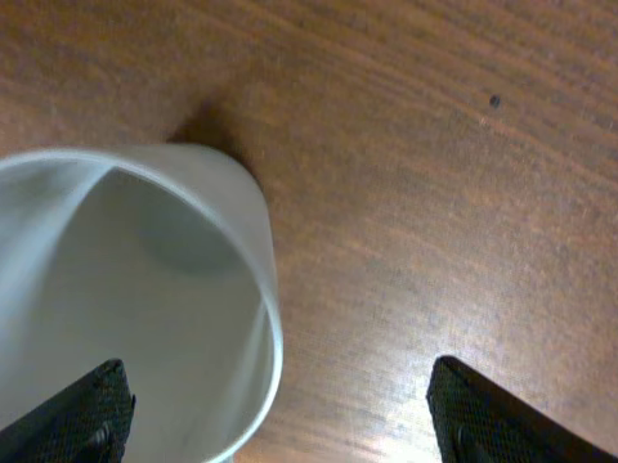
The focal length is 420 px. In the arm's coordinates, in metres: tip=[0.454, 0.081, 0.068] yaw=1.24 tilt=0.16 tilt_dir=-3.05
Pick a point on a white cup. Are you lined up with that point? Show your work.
White cup: pixel (93, 257)
Where the gripper would land: (280, 380)
Offset right in the picture ≈ -0.073 m
Offset up in the picture ≈ 0.006 m
Picture right, in the arm's axes = (cos(yaw), sin(yaw)) = (cos(1.24), sin(1.24)) = (0.325, 0.946)
Picture up, in the arm's axes = (-sin(yaw), cos(yaw)) = (-0.946, 0.325)
Move = offset right × picture right + offset up × picture up = -0.073 × (0.325, 0.946) + 0.006 × (-0.946, 0.325) = (-0.029, -0.067) m
New position = tip + move = (0.454, 0.081) + (-0.029, -0.067) = (0.425, 0.014) m
Distance to move = √((-0.029)² + (-0.067)²) = 0.073 m
Lined up (within 0.02 m)? 0.073 ≥ 0.02, so no
